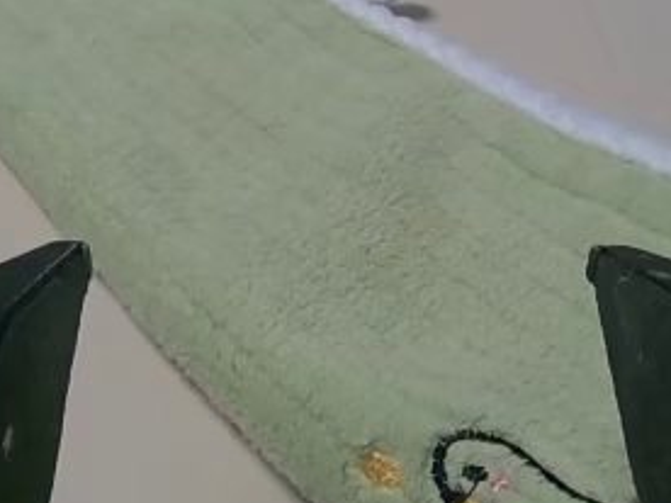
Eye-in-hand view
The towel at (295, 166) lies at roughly 24 cm from the camera.
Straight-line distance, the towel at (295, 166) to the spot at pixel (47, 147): 6 cm.
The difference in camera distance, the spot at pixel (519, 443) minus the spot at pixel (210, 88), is -9 cm.
